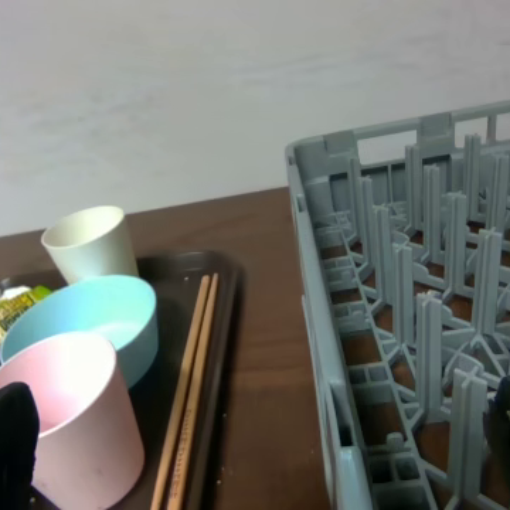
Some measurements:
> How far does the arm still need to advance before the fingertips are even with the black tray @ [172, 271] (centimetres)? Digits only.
35.4
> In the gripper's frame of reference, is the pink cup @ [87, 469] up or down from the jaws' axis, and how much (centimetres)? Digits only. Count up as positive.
-12.3
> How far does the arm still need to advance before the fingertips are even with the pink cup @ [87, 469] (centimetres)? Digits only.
9.1
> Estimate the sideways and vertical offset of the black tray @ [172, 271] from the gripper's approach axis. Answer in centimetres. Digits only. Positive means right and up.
(-8.8, -14.4)
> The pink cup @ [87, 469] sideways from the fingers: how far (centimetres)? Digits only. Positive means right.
-8.5
